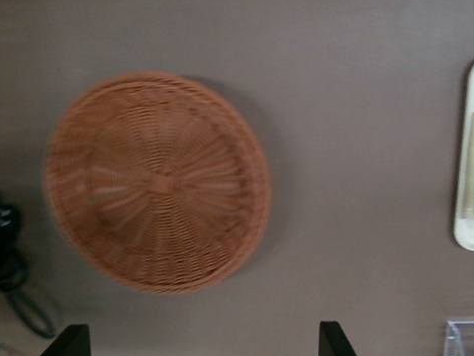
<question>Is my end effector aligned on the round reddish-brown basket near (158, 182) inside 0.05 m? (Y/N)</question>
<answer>N.</answer>
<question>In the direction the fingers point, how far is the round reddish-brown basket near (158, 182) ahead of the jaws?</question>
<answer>Looks like 38.4 cm.</answer>
